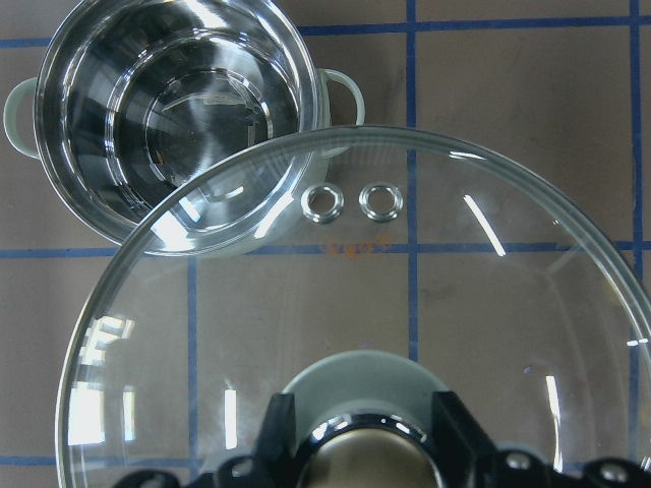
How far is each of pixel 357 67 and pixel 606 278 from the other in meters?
0.369

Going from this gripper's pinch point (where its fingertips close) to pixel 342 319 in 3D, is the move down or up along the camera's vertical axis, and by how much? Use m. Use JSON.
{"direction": "down", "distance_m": 0.025}

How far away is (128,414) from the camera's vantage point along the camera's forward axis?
0.227m

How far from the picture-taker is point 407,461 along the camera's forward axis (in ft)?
0.432

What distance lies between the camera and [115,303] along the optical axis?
0.221 metres

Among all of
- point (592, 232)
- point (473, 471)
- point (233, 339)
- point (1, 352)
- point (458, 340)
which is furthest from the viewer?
point (1, 352)

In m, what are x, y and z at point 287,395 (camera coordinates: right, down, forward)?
(-0.014, 0.051, 0.153)

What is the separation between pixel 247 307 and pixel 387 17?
34.1cm

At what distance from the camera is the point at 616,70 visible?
1.626ft

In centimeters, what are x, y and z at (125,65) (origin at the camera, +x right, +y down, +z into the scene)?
(-19.3, -16.5, 44.0)

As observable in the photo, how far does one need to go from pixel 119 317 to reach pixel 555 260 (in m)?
0.403

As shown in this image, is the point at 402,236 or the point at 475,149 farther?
the point at 402,236

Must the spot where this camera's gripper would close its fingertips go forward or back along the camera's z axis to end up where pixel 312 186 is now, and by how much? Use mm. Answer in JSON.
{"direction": "forward", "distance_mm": 89}

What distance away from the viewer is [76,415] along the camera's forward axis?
208 millimetres

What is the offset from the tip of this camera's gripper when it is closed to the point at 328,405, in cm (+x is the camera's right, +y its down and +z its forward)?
(-1.2, -0.6, -0.6)

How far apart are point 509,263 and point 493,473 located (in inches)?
16.02

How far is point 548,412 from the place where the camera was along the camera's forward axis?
0.490m

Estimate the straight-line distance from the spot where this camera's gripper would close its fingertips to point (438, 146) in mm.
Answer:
127

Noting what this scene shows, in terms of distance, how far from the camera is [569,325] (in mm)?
412

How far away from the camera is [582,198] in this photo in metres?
0.500

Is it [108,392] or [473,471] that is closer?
[473,471]

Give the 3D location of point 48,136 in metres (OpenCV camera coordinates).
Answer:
(-0.237, -0.087, 0.391)

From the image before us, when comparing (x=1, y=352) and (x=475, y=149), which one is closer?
(x=475, y=149)

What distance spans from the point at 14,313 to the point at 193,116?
1.015 feet

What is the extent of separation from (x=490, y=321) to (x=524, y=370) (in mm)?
60

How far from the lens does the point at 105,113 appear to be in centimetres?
43.6

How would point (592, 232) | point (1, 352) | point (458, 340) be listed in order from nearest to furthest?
1. point (592, 232)
2. point (458, 340)
3. point (1, 352)
